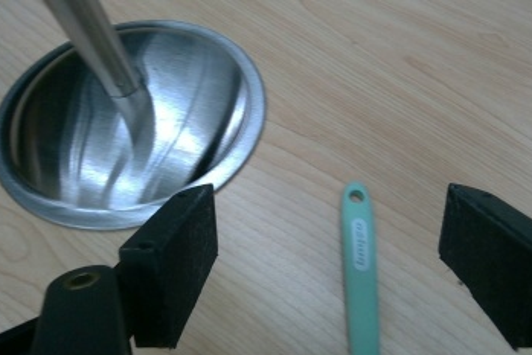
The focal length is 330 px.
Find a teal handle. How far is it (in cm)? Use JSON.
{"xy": [358, 230], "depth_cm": 15.4}
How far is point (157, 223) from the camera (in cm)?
7.4
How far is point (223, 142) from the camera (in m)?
0.18
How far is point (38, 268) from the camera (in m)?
0.14
